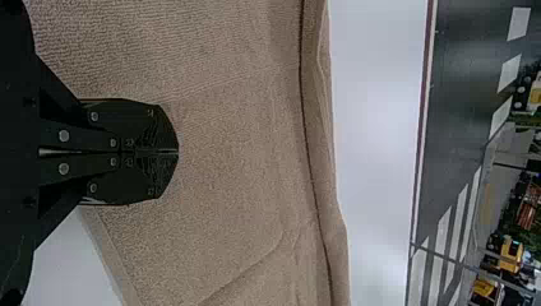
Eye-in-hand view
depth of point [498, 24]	4.31 m.
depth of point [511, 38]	5.16 m.
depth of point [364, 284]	0.53 m.
